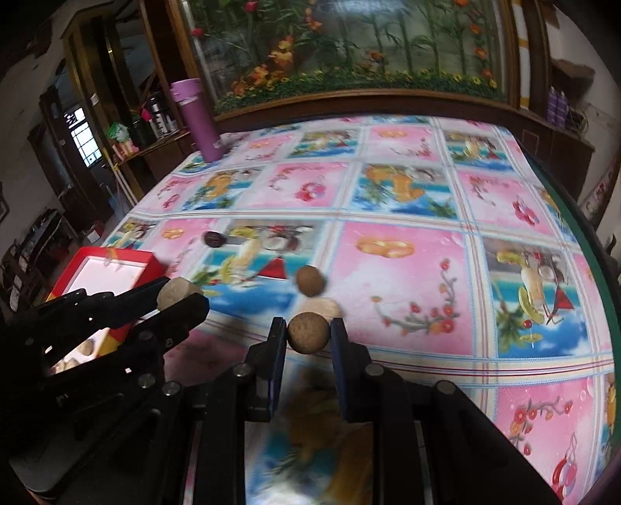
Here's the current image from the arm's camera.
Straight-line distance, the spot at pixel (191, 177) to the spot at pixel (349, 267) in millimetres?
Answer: Close to 430 mm.
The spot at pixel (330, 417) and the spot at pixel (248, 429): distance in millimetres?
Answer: Straight line: 56 mm.
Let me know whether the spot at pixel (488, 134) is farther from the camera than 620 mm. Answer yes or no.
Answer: no
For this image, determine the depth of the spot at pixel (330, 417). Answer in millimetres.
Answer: Looks like 126 mm.
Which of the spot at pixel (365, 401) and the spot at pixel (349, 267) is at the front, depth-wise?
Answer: The nearer one is the spot at pixel (365, 401).
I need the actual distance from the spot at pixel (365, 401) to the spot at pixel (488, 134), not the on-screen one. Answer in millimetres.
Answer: Approximately 520 mm.
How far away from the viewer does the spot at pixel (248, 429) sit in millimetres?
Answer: It's 127 mm away.
